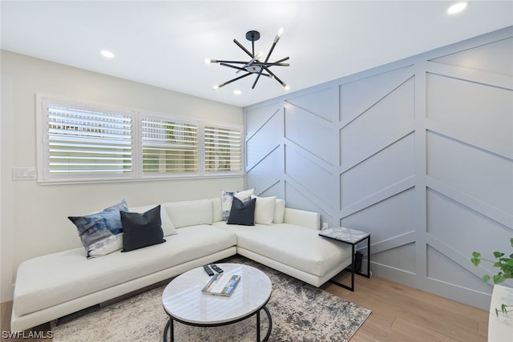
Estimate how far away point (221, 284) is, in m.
1.872
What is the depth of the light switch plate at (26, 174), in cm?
243.5
